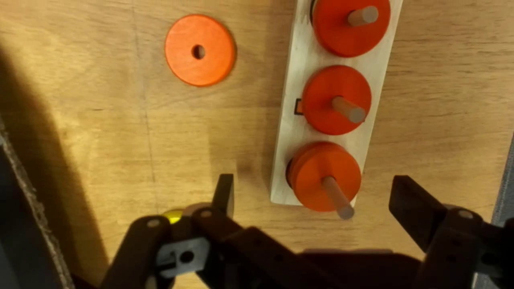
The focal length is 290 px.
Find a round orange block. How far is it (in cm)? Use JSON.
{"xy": [317, 180], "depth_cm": 16.1}
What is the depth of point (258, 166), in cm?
19.1
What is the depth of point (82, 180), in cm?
19.0
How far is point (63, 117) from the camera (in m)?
0.178
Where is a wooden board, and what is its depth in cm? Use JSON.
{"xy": [285, 196], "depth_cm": 18.6}
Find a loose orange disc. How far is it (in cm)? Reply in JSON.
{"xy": [200, 50], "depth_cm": 16.5}
